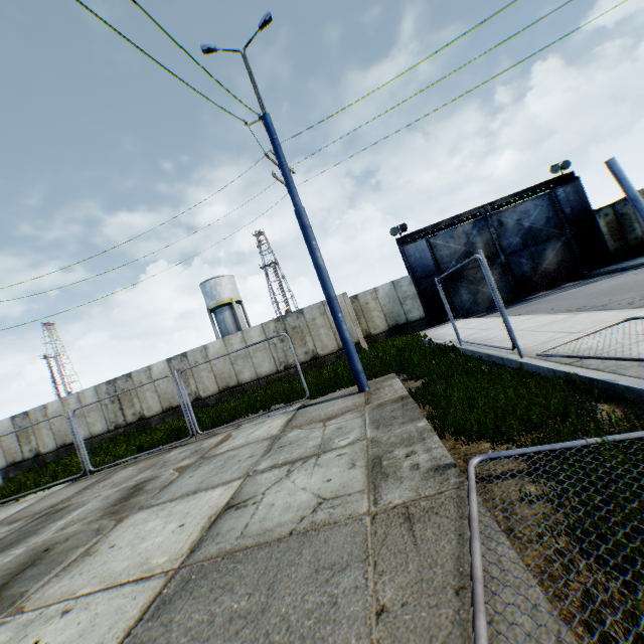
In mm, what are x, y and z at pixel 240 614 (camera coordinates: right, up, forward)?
(-567, -2044, 2252)

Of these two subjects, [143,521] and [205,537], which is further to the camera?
[143,521]

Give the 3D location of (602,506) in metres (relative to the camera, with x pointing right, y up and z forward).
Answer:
(1.88, -1.24, 2.16)

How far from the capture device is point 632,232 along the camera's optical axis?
1823 cm

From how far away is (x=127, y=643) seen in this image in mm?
2363

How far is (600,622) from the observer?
152 centimetres

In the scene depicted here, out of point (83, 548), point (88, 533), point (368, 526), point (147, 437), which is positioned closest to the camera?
point (368, 526)

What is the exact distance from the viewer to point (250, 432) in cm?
827

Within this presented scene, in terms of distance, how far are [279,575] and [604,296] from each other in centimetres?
1303

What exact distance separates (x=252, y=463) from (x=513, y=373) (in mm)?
4669

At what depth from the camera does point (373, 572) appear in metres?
2.20

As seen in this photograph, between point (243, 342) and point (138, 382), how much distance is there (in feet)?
22.6

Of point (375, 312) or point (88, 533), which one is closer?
point (88, 533)

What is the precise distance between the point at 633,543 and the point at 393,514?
154 centimetres

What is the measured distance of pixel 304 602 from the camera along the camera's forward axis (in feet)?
7.08

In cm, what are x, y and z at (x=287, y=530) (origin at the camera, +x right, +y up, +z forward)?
(-33, -201, 309)

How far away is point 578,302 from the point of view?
11.4m

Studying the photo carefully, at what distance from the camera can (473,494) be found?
2.56 m

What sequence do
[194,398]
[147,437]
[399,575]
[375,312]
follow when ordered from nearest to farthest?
[399,575] → [147,437] → [194,398] → [375,312]

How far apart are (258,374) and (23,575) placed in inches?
548

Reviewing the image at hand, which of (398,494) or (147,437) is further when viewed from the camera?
(147,437)

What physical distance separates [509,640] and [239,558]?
2.25 meters

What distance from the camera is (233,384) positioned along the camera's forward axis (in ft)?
60.3
